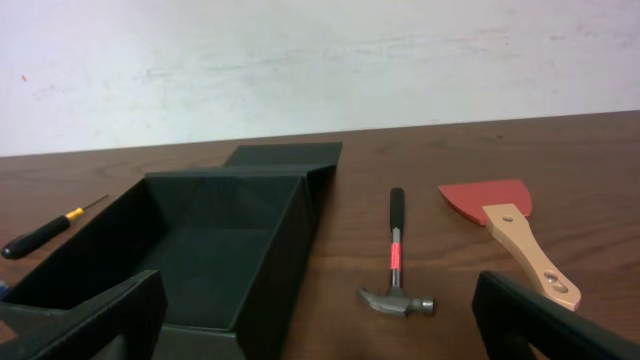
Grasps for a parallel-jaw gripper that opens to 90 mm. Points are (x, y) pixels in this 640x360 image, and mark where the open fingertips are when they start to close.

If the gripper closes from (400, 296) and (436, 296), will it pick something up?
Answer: No

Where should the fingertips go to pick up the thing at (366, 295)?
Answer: [[380, 242], [413, 241]]

